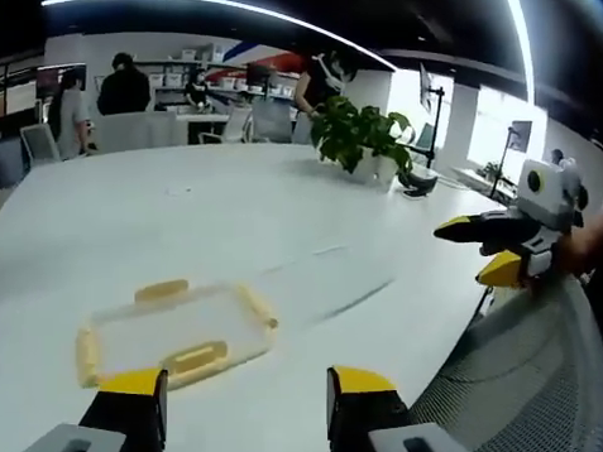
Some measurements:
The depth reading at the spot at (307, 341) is 26 centimetres.
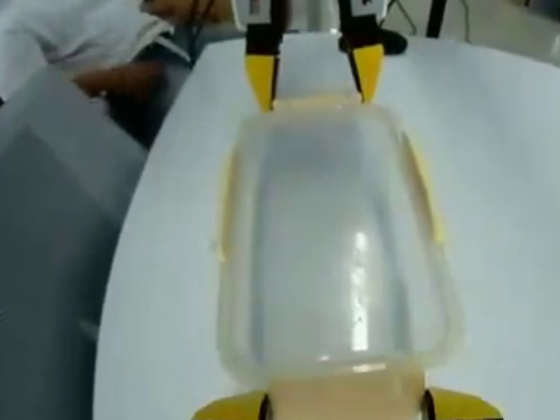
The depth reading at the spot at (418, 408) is 9 centimetres.
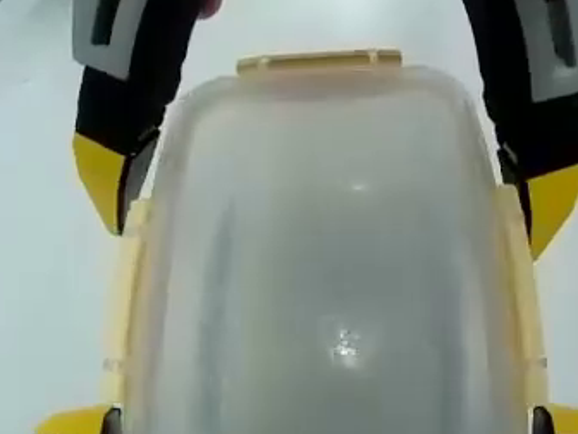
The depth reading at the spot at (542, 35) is 6 centimetres.
